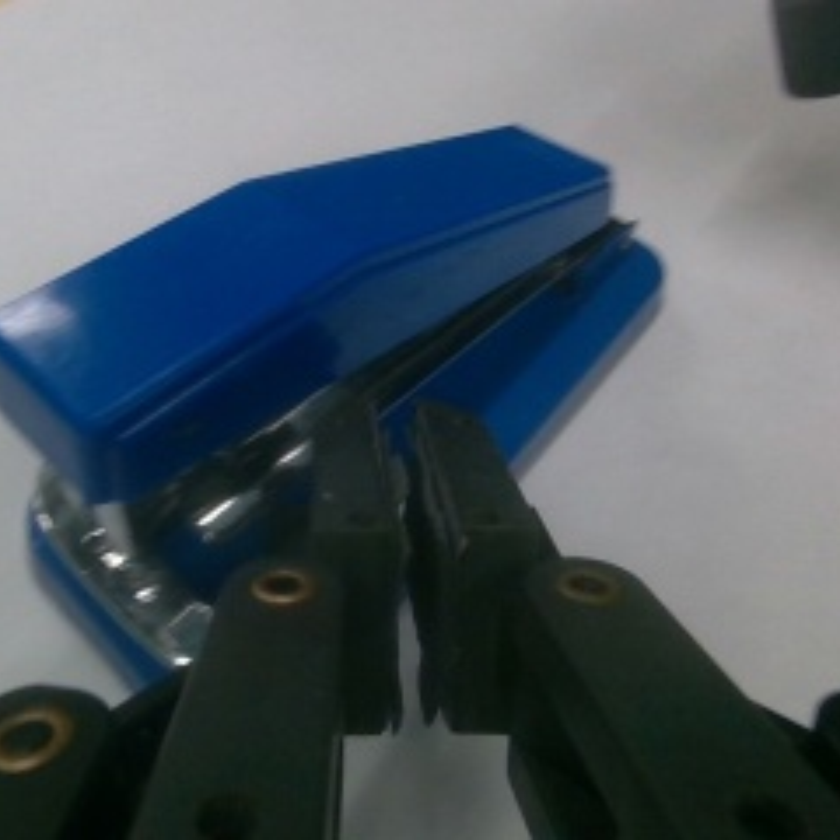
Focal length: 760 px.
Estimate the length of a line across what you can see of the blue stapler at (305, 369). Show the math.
Actual span ≈ 11.6 cm
Edge pixels: (30, 519), (608, 206)
Span in pixels = √((608 − 30)² + (519 − 206)²) = 657 px
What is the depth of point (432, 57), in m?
0.231
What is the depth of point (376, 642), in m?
0.074
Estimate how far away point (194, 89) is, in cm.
21.9
